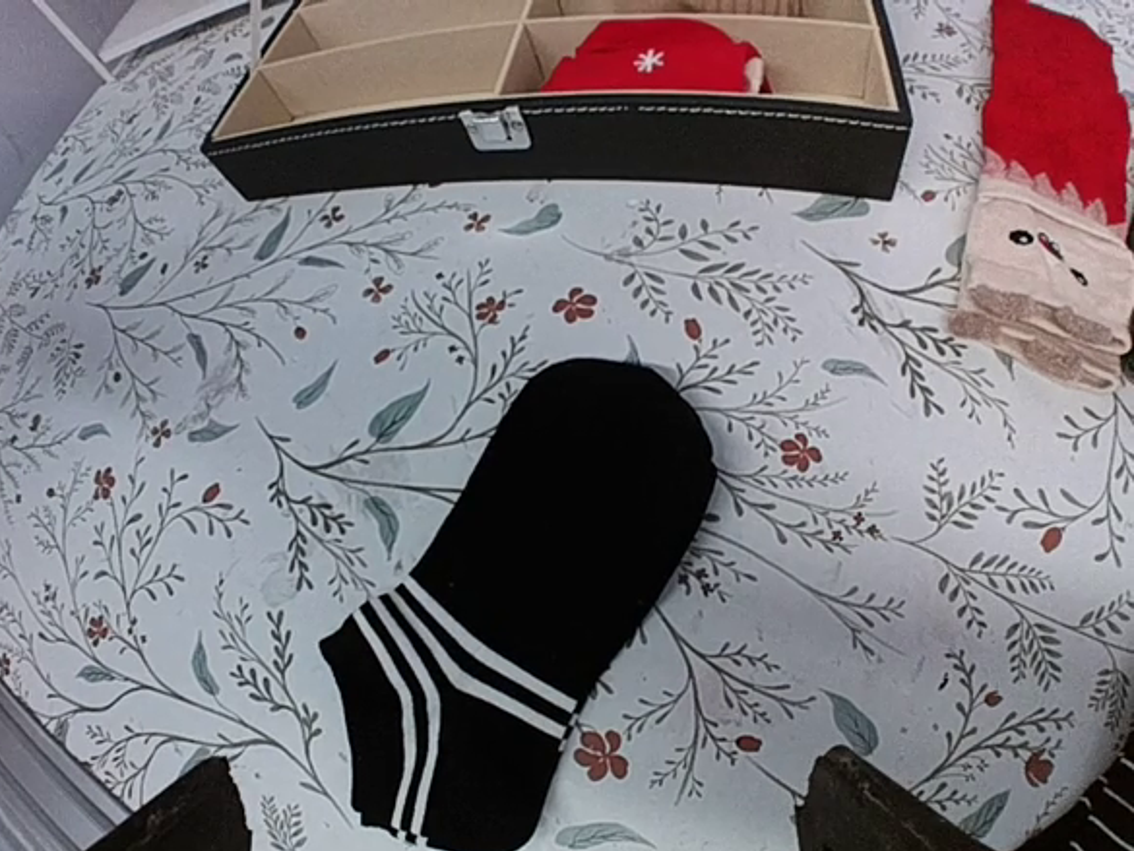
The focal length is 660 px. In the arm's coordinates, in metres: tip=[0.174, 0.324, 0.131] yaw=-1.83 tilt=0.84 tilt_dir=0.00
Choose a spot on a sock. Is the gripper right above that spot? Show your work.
Sock: at (468, 667)
Going straight down, the gripper lands at: (624, 745)
Gap right in the image ≈ -0.052 m
Gap up in the image ≈ 0.029 m
Image right, in the arm's axes = (cos(yaw), sin(yaw)) = (cos(-1.83), sin(-1.83)) = (-0.256, -0.967)
Image up, in the arm's axes = (-sin(yaw), cos(yaw)) = (0.967, -0.256)
Move = gap right × image right + gap up × image up = -0.052 × (-0.256, -0.967) + 0.029 × (0.967, -0.256) = (0.041, 0.043) m
Goal = tip + move = (0.174, 0.324) + (0.041, 0.043) = (0.215, 0.367) m
Distance to move = √(0.041² + 0.043²) = 0.059 m
Lined up (within 0.02 m)? 0.059 ≥ 0.02, so no
